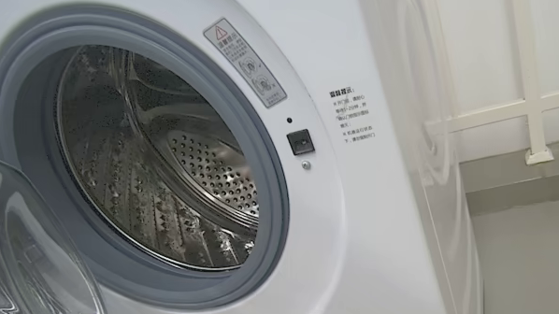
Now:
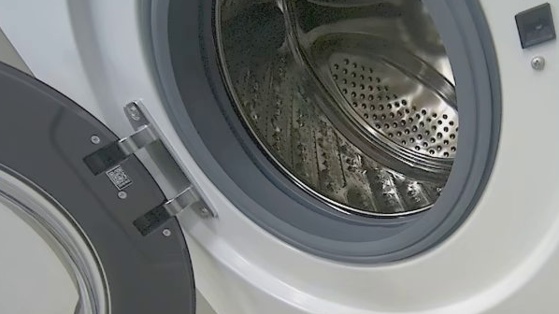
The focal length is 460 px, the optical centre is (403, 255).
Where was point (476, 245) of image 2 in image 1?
[281, 291]
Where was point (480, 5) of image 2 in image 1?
[264, 126]
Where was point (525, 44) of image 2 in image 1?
[296, 152]
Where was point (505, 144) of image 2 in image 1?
[292, 216]
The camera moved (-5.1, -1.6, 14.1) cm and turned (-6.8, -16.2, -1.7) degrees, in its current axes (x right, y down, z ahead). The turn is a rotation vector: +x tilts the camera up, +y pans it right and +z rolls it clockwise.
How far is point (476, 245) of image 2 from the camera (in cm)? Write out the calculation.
In image 1: (281, 291)
Lens distortion: small
Without the rotation = (281, 291) rotated by (6.8, 16.2, 1.7) degrees = (414, 234)
Parallax in x = 414 - 476 = -62 px
Pixels from centre = 414 - 403 = 11 px
Depth = (focal length × move right - pixels from centre × move ahead) / parallax = (460 × (-5.1) - 11 × 14.1) / (-62) = (-2346 - 155.1) / (-62) = -2501.1 / (-62) = 40.3 cm
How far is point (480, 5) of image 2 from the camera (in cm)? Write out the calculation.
In image 1: (264, 126)
Lens distortion: small
Without the rotation = (264, 126) rotated by (6.8, 16.2, 1.7) degrees = (400, 69)
Parallax in x = 400 - 480 = -80 px
Pixels from centre = 400 - 403 = -3 px
Depth = (focal length × move right - pixels from centre × move ahead) / parallax = (460 × (-5.1) - (-3) × 14.1) / (-80) = (-2346 - (-42.3)) / (-80) = -2303.7 / (-80) = 28.8 cm
